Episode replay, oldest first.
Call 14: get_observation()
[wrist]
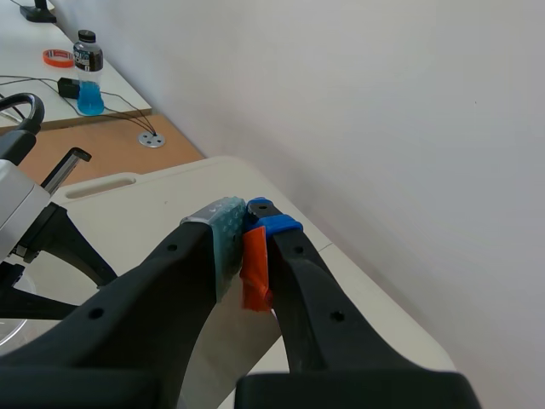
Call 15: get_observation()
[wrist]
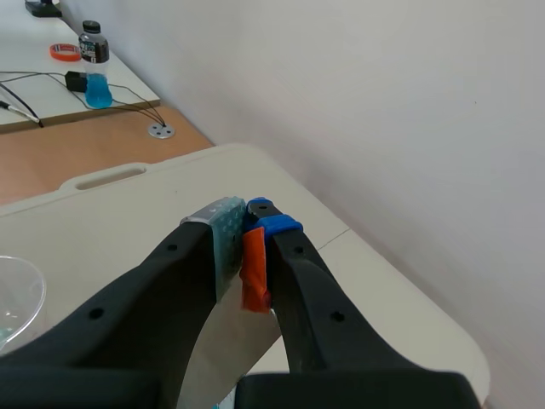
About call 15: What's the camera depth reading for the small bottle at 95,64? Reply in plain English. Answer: The depth of the small bottle at 95,64 is 85.7 cm.
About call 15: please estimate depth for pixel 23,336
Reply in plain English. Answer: The camera's distance to pixel 23,336 comes out to 25.4 cm.
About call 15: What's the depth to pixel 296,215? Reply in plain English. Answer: Along the camera's viewing axis, pixel 296,215 is 53.7 cm out.
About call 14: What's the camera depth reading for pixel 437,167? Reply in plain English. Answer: In camera coordinates, pixel 437,167 has a depth of 54.4 cm.
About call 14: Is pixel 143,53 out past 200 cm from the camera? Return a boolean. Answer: false
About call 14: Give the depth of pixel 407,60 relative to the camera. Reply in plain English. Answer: The photo places pixel 407,60 at a depth of 52.4 cm.
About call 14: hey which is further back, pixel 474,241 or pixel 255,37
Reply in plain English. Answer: Of pixel 474,241 and pixel 255,37, the one farther from the camera is pixel 255,37.
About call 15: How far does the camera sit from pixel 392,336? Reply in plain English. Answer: The photo places pixel 392,336 at a depth of 42.5 cm.
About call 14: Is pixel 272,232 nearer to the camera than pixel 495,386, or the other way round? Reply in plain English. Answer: Of pixel 495,386 and pixel 272,232, nearest the camera position is pixel 272,232.
